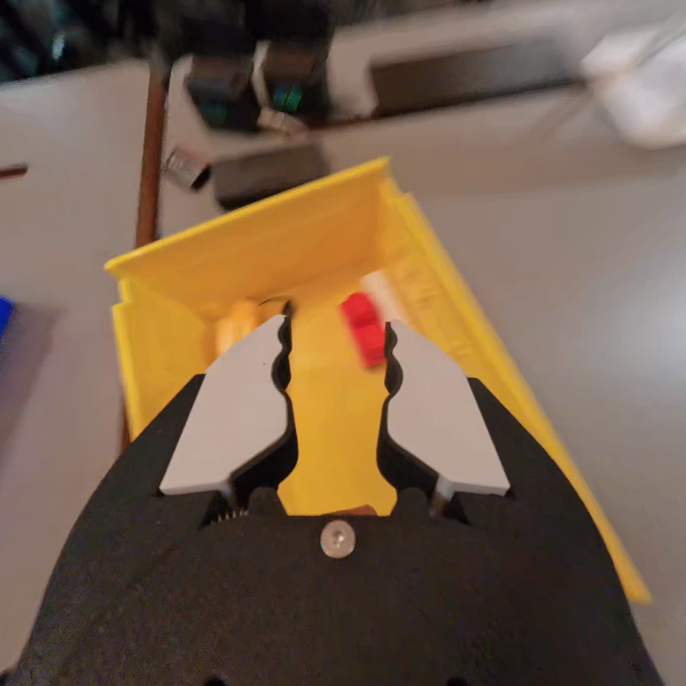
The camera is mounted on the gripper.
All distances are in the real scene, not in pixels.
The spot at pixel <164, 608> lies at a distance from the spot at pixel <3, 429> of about 378 mm.
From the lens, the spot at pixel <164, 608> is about 42 mm away.
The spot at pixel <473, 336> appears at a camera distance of 174 mm.
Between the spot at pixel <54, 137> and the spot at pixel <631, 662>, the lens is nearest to the spot at pixel <631, 662>.
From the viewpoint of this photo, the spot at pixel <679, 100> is 324 mm away.
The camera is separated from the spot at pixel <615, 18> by 374 mm.
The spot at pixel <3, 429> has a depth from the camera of 273 mm.
